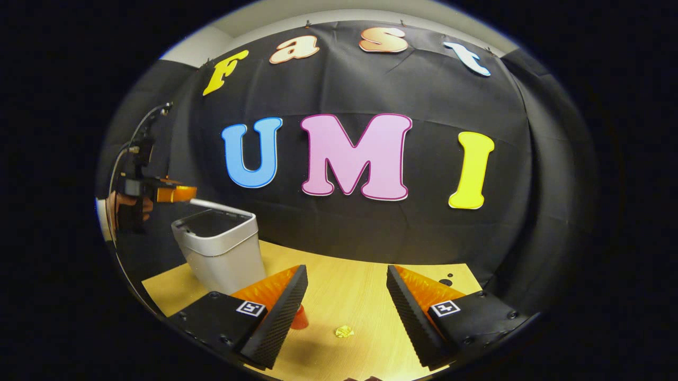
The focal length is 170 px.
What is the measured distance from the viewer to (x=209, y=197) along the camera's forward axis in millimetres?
740

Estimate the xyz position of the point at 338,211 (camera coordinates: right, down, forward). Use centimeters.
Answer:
(-1.0, 7.0, 61.8)

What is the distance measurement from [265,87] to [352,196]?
0.645 metres

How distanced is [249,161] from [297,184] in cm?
24.9

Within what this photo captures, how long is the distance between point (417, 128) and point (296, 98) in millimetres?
453

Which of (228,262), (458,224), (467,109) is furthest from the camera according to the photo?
(458,224)

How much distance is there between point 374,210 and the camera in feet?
1.925

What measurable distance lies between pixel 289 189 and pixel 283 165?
0.104 m

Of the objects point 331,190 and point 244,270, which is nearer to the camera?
point 244,270

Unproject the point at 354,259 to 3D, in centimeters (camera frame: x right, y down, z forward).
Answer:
(5.9, 31.3, 68.3)

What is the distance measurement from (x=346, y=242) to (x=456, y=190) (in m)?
0.478

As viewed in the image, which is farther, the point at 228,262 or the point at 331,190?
the point at 331,190

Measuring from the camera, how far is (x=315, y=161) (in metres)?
0.570

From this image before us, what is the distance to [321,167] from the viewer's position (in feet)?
1.879

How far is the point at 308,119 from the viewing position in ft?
1.750

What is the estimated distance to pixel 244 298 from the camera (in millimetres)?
76

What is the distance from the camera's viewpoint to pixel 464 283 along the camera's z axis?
451 mm

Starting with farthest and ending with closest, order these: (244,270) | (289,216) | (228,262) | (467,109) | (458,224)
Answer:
(289,216), (458,224), (467,109), (244,270), (228,262)

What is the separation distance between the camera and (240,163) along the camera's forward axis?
0.625 meters

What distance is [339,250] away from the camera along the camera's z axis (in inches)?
26.86

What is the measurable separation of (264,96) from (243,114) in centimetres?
13.0

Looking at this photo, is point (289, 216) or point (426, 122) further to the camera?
point (289, 216)

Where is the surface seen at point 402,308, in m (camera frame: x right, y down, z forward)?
(0.041, 0.086, 0.084)
